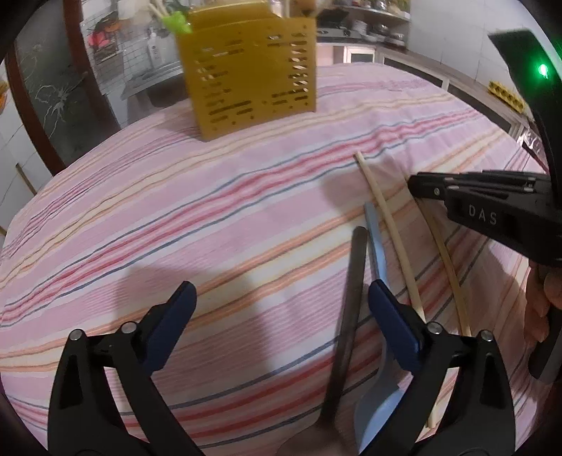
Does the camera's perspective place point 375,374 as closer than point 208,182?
Yes

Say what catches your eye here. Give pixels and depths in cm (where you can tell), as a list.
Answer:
- wooden chopstick (444, 259): 12.1 cm
- dark door (52, 87)
- blue-grey utensil (378, 253): 12.8 cm
- dark utensil (351, 280): 12.1 cm
- yellow perforated utensil holder (251, 66): 18.4 cm

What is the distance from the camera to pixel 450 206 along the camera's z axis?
90mm

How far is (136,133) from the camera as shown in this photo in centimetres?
26.2

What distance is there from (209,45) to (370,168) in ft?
0.636

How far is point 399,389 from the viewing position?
76 mm

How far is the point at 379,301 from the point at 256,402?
0.268ft

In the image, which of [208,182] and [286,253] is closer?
[286,253]

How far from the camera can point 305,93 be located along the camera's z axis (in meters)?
0.235

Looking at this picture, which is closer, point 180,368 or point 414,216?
point 180,368

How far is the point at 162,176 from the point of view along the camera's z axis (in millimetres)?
191

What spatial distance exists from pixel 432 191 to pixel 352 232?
0.242ft

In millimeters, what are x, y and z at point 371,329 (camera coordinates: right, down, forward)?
(50, 59, 102)

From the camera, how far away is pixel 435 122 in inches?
9.24

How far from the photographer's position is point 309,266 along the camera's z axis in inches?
5.10

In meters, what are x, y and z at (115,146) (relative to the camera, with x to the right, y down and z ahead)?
(-0.258, -0.120, 0.249)

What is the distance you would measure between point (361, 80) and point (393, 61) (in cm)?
119.0

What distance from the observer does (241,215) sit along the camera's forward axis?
156 mm
